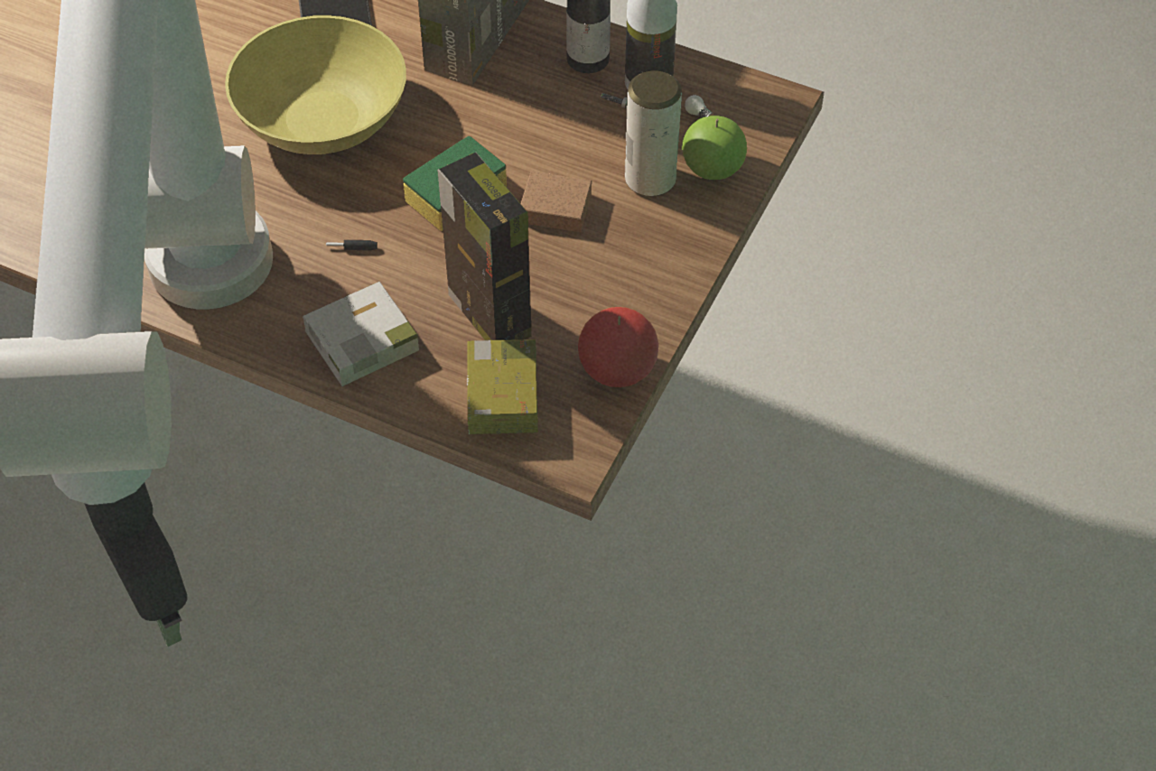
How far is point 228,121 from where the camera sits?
193.3cm

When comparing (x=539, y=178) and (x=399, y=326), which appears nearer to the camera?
(x=399, y=326)

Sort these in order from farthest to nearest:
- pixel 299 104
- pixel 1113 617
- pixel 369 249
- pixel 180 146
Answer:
pixel 1113 617, pixel 299 104, pixel 369 249, pixel 180 146

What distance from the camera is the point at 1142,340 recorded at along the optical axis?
274.5 cm

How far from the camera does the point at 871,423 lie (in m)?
2.651

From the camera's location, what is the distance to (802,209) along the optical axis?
2904 mm

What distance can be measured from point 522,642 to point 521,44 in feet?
2.770

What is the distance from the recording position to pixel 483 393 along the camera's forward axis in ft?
5.508

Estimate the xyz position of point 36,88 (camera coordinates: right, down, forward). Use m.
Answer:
(-0.590, -0.324, 1.962)

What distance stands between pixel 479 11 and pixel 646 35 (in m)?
0.181

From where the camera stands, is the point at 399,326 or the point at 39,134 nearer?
the point at 399,326

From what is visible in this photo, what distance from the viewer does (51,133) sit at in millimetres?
1306

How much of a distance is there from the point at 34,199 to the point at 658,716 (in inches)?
41.21

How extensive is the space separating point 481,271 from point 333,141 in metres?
0.271

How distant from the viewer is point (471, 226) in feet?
5.361

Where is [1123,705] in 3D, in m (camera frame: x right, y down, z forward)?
(0.721, 0.423, 2.381)

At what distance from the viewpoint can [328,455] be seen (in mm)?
2616
